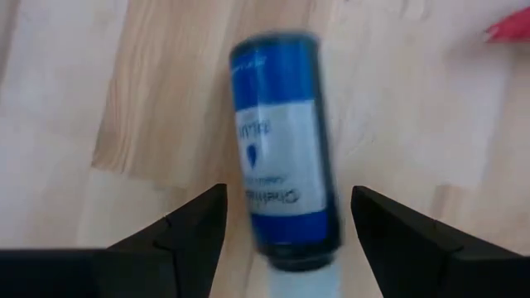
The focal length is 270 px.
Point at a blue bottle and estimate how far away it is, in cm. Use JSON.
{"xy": [277, 90], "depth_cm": 8.5}
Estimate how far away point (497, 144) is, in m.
0.125
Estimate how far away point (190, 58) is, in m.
0.120
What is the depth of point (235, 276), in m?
0.122
